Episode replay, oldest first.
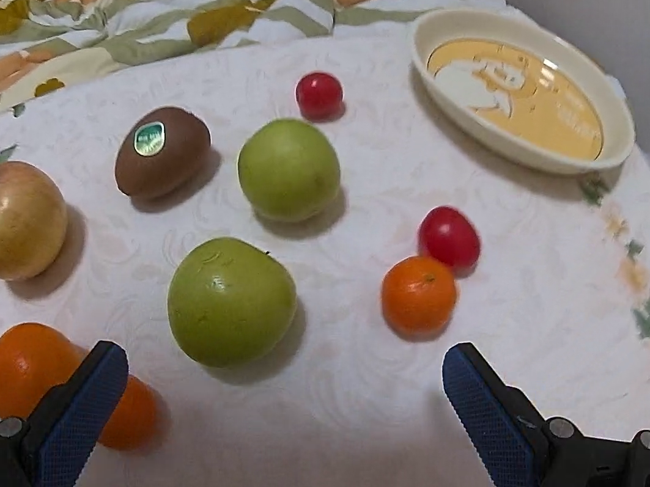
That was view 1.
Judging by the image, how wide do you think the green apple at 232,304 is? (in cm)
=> 5.1 cm.
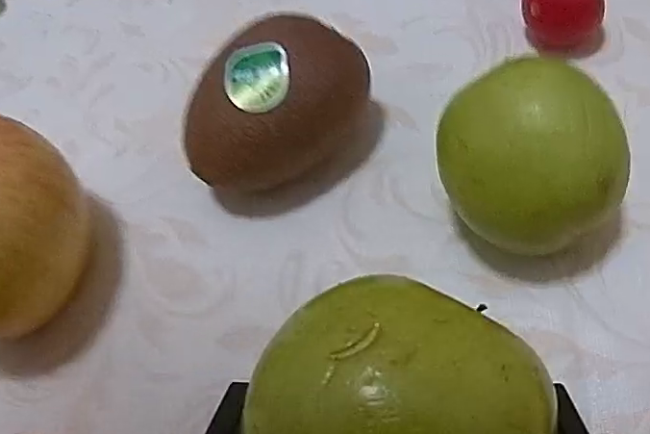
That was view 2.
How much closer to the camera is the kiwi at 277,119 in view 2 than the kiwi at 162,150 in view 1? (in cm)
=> 3.5 cm.
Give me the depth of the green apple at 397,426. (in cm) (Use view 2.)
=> 8.0 cm.
